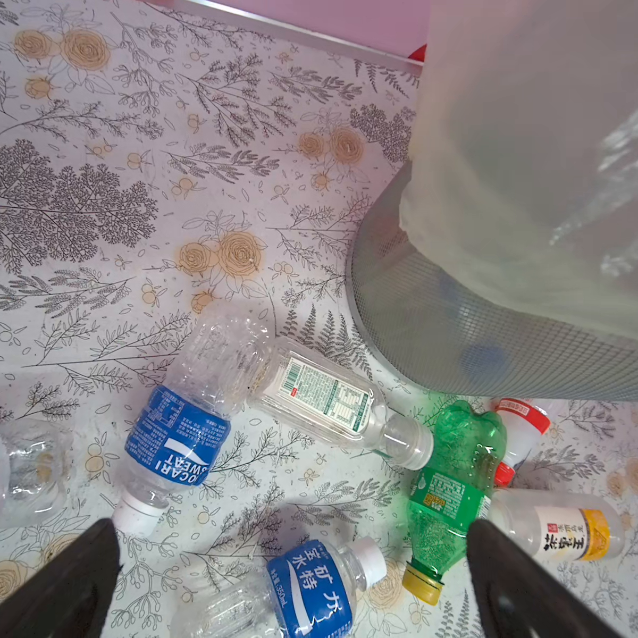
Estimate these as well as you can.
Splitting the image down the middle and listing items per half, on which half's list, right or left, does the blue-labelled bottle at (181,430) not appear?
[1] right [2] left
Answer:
[1] right
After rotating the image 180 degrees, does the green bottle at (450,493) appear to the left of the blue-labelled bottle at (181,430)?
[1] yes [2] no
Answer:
[1] yes
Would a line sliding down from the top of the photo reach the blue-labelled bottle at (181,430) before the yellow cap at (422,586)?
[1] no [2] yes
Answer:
[2] yes
